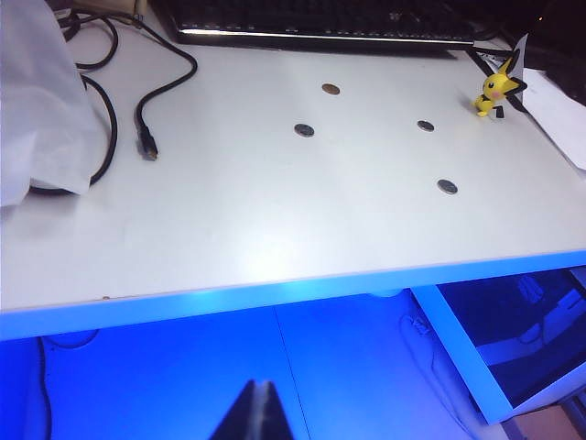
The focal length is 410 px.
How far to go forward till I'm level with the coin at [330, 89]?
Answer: 0.406 m
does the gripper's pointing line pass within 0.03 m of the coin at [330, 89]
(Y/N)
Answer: N
